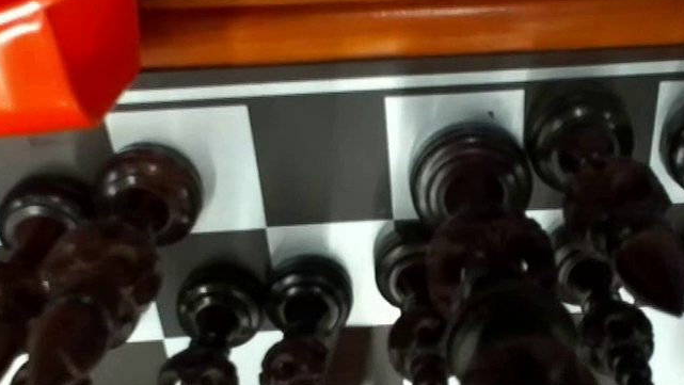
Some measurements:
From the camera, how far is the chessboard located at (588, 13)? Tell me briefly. I'd say 22cm.
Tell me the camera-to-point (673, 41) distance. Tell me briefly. The camera is 22cm from point (673, 41).
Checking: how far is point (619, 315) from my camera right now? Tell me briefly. Point (619, 315) sits about 20cm away.
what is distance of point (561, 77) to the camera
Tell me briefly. I'd estimate 22cm.
